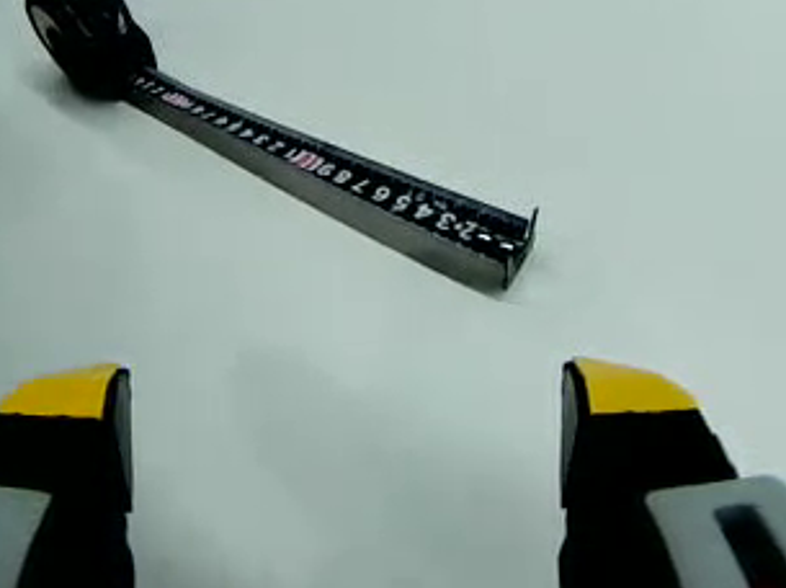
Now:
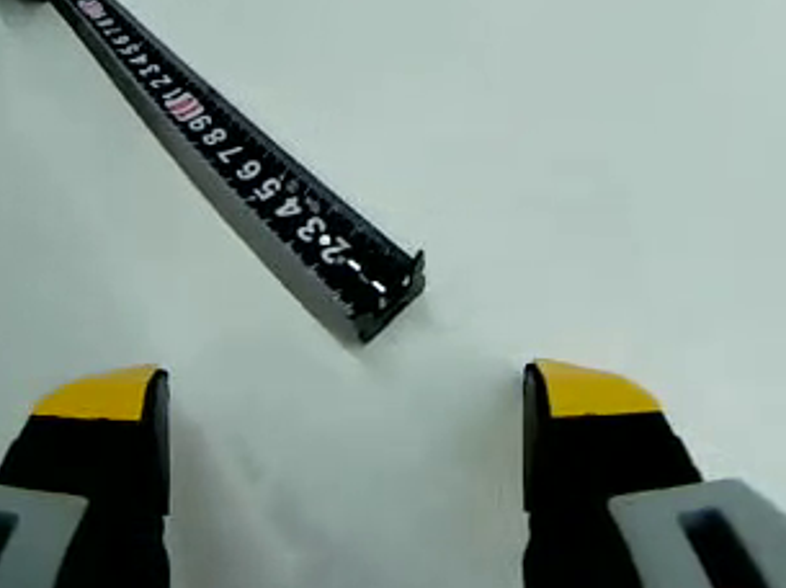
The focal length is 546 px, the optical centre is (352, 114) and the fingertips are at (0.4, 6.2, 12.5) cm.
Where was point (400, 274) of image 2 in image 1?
[520, 232]
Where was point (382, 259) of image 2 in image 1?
[505, 226]
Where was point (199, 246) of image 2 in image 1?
[342, 261]
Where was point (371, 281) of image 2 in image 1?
[500, 244]
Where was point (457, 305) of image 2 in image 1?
[569, 262]
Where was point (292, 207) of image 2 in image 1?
[425, 210]
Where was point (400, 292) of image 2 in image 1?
[523, 246]
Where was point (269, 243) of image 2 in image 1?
[415, 239]
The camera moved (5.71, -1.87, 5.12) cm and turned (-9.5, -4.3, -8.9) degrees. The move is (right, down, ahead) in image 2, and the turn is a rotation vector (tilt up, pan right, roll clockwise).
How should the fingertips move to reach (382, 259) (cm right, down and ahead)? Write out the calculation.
Same point in image 1: (505, 226)
Lens distortion: small
With the camera's turn undone = (505, 226) rotated by (9.5, 4.3, 8.9) degrees = (534, 161)
Shift in x = 534 − 382 = 152 px
Pixels from centre = 534 − 352 = 182 px
Depth = (focal length × move right − pixels from centre × move ahead) / shift = (546 × 5.71 − 182 × 5.12) / 152 = (3117.66 − 931.84) / 152 = 2185.82 / 152 = 14.4 cm
Right of the camera = (x − centre x) × depth / focal length = (382 − 352) × 14.4 / 546 = 0.8 cm
Down from the camera = (y − centre y) × depth / focal length = (259 − 114) × 14.4 / 546 = 3.8 cm
From the fingertips = (right, down, depth) − fingertips = (0.8, 3.8, 14.4) − (0.4, 6.2, 12.5) = (0.4, -2.4, 1.9) cm
Would the fingertips close on that exact spot? no
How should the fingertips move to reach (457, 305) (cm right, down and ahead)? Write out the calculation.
Same point in image 1: (569, 262)
Lens distortion: too large to triangulate
Depth ≈ 14.0 cm
Right of the camera ≈ 2.9 cm
Down from the camera ≈ 5.2 cm
From the fingertips = (right, down, depth) − fingertips = (2.9, 5.2, 14.0) − (0.4, 6.2, 12.5) = (2.5, -1.0, 1.5) cm
Would the fingertips close on that exact spot? maybe
